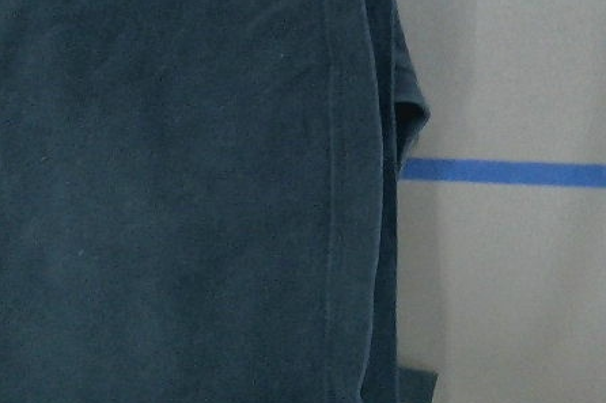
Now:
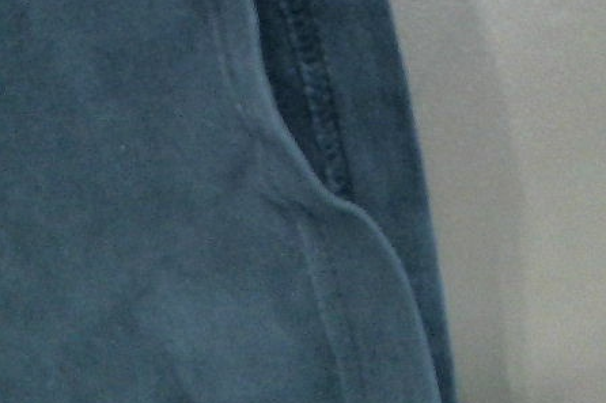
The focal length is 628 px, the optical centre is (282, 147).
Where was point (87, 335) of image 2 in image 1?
out of view
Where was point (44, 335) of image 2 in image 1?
out of view
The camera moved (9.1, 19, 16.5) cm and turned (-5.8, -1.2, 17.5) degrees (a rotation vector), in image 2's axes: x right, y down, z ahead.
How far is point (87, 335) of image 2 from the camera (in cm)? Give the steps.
Match in image 1: out of view, so can't triangulate
Depth by eye ~ 14.7 cm
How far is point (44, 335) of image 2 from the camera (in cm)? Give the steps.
Match in image 1: out of view, so can't triangulate
Depth by eye ~ 14.9 cm
